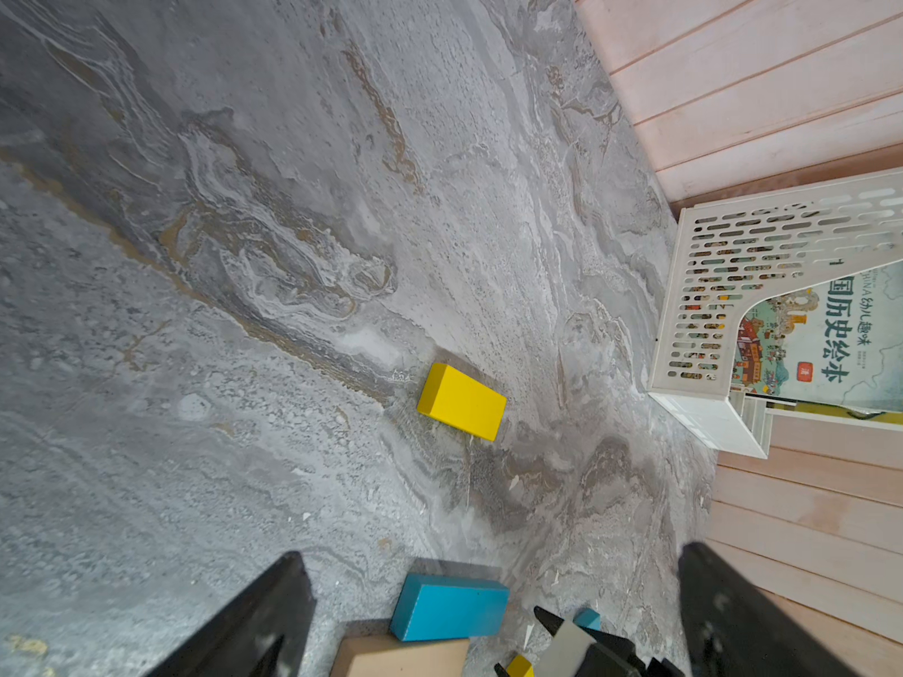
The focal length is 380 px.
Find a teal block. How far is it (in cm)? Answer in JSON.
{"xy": [445, 607], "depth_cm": 23.5}
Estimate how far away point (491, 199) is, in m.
0.27
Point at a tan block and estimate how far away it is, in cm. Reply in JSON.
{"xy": [370, 656], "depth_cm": 20.1}
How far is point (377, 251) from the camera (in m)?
0.21
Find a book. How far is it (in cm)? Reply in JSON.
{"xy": [825, 339], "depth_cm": 42.7}
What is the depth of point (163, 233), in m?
0.14
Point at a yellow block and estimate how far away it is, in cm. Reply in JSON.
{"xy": [460, 403], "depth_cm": 23.5}
